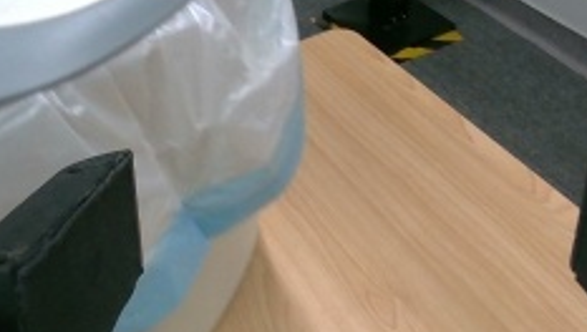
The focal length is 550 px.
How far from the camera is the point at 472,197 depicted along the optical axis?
436 millimetres

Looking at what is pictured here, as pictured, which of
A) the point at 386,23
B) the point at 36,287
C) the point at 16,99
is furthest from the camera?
the point at 386,23

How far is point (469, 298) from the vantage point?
1.233 ft

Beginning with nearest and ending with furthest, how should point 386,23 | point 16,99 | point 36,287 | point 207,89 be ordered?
point 36,287
point 16,99
point 207,89
point 386,23

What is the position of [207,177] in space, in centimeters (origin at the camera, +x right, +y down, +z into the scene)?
(-3.6, 0.5, 23.2)

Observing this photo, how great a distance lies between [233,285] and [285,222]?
7.4 cm

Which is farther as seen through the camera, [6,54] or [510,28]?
[510,28]

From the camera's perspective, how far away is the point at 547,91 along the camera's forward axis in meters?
1.42

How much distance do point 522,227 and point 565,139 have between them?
3.321 feet

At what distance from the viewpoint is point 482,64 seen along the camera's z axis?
4.939 ft

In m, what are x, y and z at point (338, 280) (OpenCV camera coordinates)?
(0.032, 0.080, 0.389)

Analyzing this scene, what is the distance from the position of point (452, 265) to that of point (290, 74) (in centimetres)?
22.6

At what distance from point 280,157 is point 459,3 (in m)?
1.64

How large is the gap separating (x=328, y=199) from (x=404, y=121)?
11.6 centimetres

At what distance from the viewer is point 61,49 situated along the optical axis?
16.6 cm

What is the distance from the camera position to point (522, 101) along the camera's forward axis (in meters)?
1.39

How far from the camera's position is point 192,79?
0.20 meters

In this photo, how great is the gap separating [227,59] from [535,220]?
12.27 inches

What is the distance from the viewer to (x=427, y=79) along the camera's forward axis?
1465mm

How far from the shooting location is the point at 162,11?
18.6 centimetres

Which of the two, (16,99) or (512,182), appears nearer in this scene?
(16,99)

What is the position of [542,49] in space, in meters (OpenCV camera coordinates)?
(0.722, -0.339, 1.546)

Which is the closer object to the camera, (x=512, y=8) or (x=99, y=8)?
(x=99, y=8)
